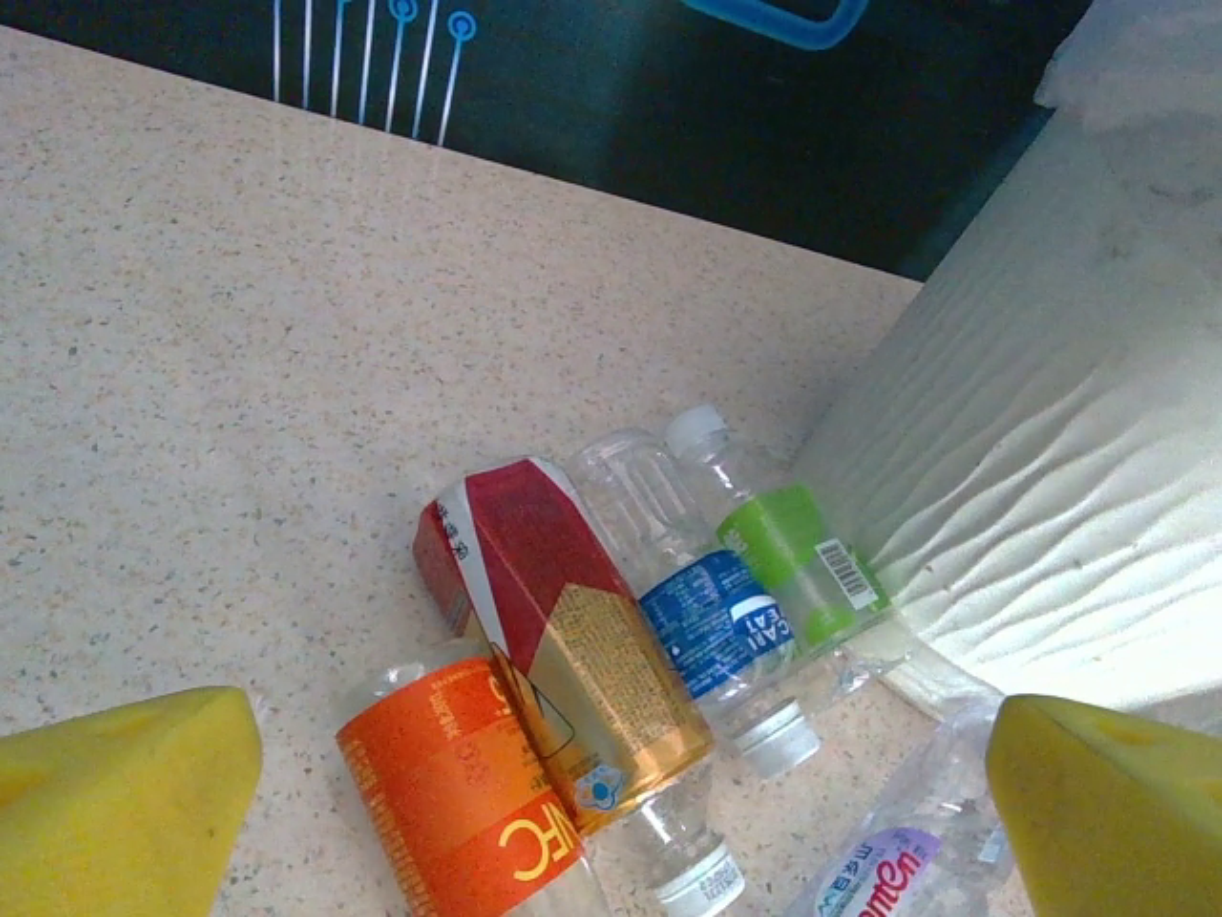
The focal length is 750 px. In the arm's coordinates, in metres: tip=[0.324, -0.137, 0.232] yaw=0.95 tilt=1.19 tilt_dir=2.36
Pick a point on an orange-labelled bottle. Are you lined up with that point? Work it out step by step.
Orange-labelled bottle: at (459, 812)
Going straight down, the gripper lands: below the picture
Gap right in the picture: about 0.009 m
Gap up in the picture: about 0.027 m
Picture right, in the arm's axes = (cos(yaw), sin(yaw)) = (cos(0.95), sin(0.95)) = (0.582, 0.813)
Picture up, in the arm's axes = (-sin(yaw), cos(yaw)) = (-0.813, 0.582)
Move = gap right * picture right + gap up * picture up = 0.009 * (0.582, 0.813) + 0.027 * (-0.813, 0.582) = (-0.017, 0.023) m
Target = tip + move = (0.324, -0.137) + (-0.017, 0.023) = (0.307, -0.114) m
Length of the move = sqrt((-0.017)^2 + 0.023^2) = 0.029 m
Lined up (within 0.02 m)? 0.029 >= 0.02, so no
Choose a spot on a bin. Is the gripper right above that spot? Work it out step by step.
Bin: at (1030, 440)
Going straight down, the gripper lands: below the picture
Gap right in the picture: about 0.185 m
Gap up in the picture: about 0.148 m
Picture right, in the arm's axes = (cos(yaw), sin(yaw)) = (cos(0.95), sin(0.95)) = (0.582, 0.813)
Picture up, in the arm's axes = (-sin(yaw), cos(yaw)) = (-0.813, 0.582)
Move = gap right * picture right + gap up * picture up = 0.185 * (0.582, 0.813) + 0.148 * (-0.813, 0.582) = (-0.013, 0.237) m
Target = tip + move = (0.324, -0.137) + (-0.013, 0.237) = (0.311, 0.100) m
Length of the move = sqrt((-0.013)^2 + 0.237^2) = 0.237 m
Lined up (within 0.02 m)? 0.237 >= 0.02, so no
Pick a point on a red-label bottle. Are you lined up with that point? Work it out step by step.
Red-label bottle: at (518, 558)
Going straight down, the gripper lands: below the picture
Gap right in the picture: about 0.017 m
Gap up in the picture: about 0.117 m
Picture right, in the arm's axes = (cos(yaw), sin(yaw)) = (cos(0.95), sin(0.95)) = (0.582, 0.813)
Picture up, in the arm's axes = (-sin(yaw), cos(yaw)) = (-0.813, 0.582)
Move = gap right * picture right + gap up * picture up = 0.017 * (0.582, 0.813) + 0.117 * (-0.813, 0.582) = (-0.085, 0.082) m
Target = tip + move = (0.324, -0.137) + (-0.085, 0.082) = (0.239, -0.055) m
Length of the move = sqrt((-0.085)^2 + 0.082^2) = 0.118 m
Lined up (within 0.02 m)? 0.118 >= 0.02, so no
